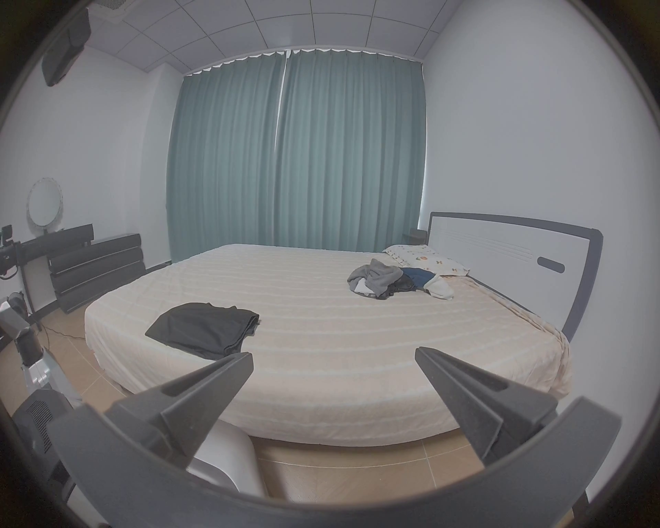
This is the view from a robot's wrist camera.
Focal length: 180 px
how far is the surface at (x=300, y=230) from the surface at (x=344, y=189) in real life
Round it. roughly 66 cm
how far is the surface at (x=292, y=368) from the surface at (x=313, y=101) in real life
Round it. roughly 238 cm
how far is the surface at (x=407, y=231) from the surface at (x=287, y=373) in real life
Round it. roughly 204 cm
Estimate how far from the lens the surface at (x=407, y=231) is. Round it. roughly 201 cm
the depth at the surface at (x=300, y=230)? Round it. roughly 198 cm
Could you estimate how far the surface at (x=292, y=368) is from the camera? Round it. roughly 37 cm
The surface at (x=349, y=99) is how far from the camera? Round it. roughly 155 cm
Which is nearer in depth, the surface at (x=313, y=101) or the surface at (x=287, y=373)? the surface at (x=287, y=373)
